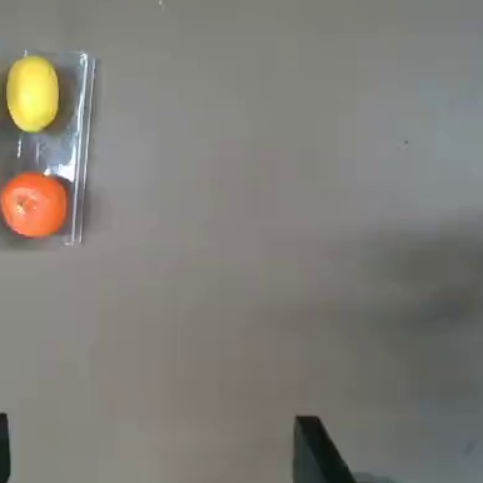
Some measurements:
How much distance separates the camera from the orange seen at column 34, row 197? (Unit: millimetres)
It's 547 millimetres away.
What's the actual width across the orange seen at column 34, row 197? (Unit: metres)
That'd be about 0.073 metres.
